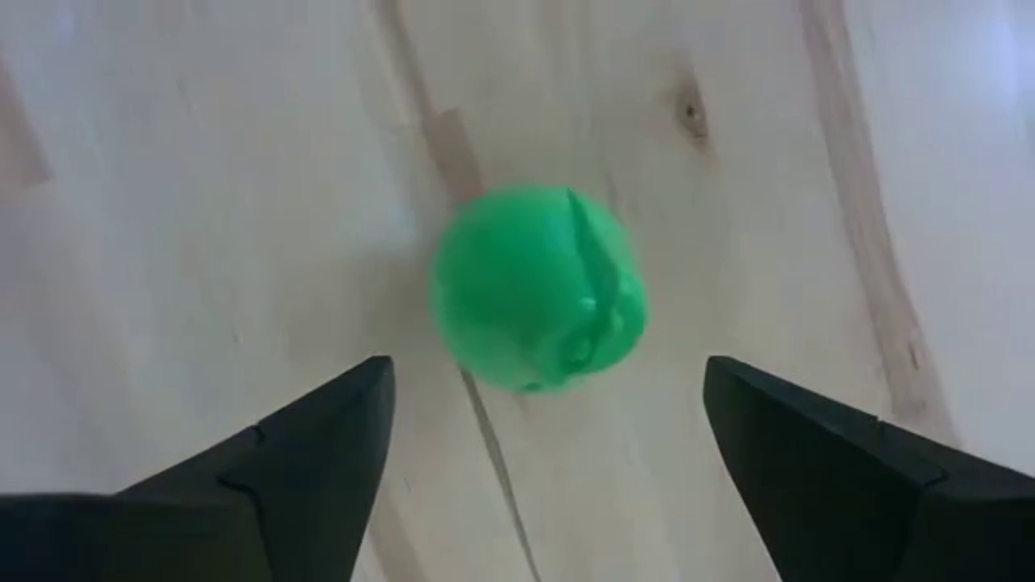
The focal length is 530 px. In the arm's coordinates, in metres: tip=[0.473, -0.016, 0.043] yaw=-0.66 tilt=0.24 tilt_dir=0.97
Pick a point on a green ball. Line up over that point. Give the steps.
Green ball: pixel (537, 285)
Spot straight below the gripper: (566, 381)
Offset right in the image ≈ -0.007 m
Offset up in the image ≈ 0.020 m
Image right, in the arm's axes = (cos(yaw), sin(yaw)) = (cos(-0.66), sin(-0.66)) = (0.790, -0.613)
Image up, in the arm's axes = (-sin(yaw), cos(yaw)) = (0.613, 0.790)
Move = offset right × image right + offset up × image up = -0.007 × (0.790, -0.613) + 0.020 × (0.613, 0.790) = (0.007, 0.020) m
New position = tip + move = (0.473, -0.016) + (0.007, 0.020) = (0.480, 0.004) m
Distance to move = √(0.007² + 0.020²) = 0.021 m
Lined up to begin with (within 0.02 m)? 0.021 ≥ 0.02, so no
